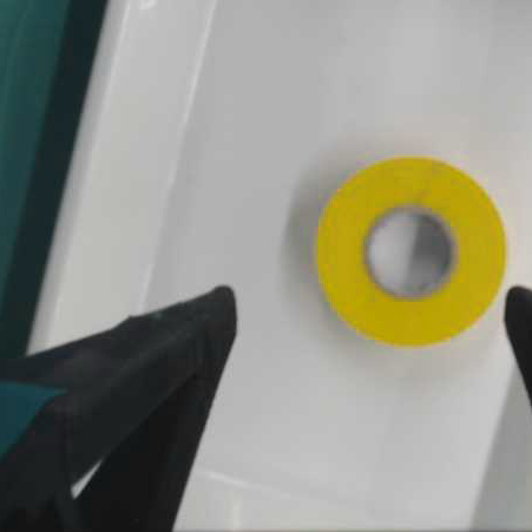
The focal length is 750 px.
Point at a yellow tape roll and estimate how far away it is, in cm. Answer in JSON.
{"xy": [424, 183], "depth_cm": 28.7}
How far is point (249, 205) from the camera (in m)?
0.314
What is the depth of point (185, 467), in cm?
13.6
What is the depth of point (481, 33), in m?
0.305
